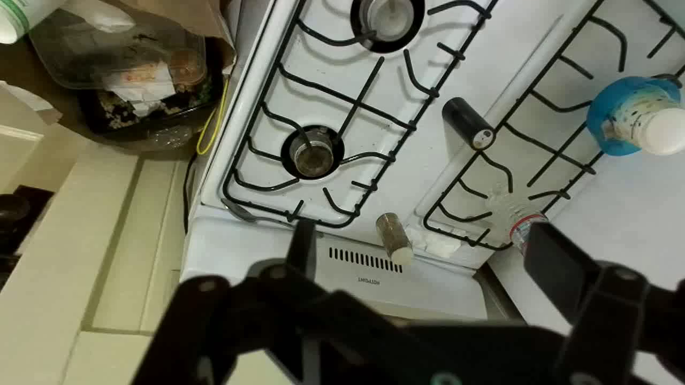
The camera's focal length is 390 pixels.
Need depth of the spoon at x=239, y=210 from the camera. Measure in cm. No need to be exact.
Depth: 61 cm.
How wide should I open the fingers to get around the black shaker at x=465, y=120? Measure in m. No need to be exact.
I'd put it at 0.04 m.
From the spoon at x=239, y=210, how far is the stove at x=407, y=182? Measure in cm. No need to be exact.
Roughly 28 cm in a straight line.
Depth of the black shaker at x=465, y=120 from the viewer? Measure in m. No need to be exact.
About 0.55 m from the camera.
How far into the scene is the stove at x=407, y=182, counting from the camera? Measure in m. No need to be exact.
Around 0.66 m.
